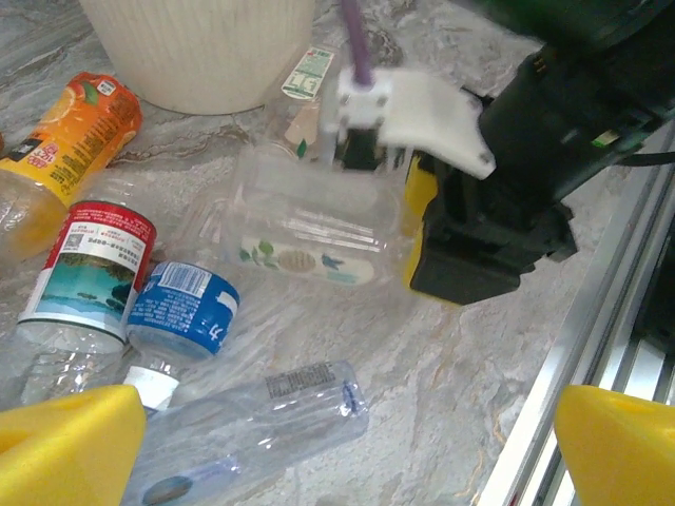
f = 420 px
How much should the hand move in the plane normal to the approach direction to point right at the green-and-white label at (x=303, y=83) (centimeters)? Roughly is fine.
4cm left / 5cm up
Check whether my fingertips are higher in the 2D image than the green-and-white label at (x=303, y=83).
no
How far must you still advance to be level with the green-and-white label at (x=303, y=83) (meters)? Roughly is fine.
0.34m
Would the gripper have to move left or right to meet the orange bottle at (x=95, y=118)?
left
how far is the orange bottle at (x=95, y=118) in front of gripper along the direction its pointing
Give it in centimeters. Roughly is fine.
29cm
